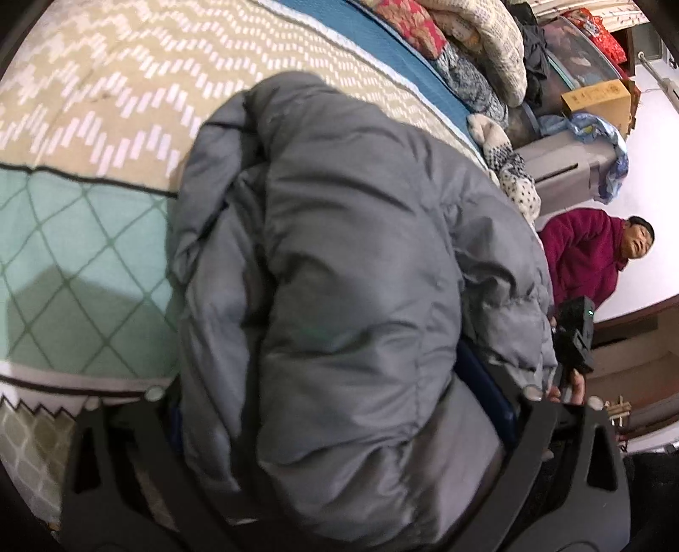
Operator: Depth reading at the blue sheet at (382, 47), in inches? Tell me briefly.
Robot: About 14.0 inches.
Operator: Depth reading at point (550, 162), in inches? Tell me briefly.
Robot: About 29.1 inches.
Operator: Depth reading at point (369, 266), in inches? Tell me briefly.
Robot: About 2.5 inches.
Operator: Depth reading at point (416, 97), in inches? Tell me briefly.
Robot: About 13.8 inches.
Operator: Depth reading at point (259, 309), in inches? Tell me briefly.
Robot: About 2.9 inches.
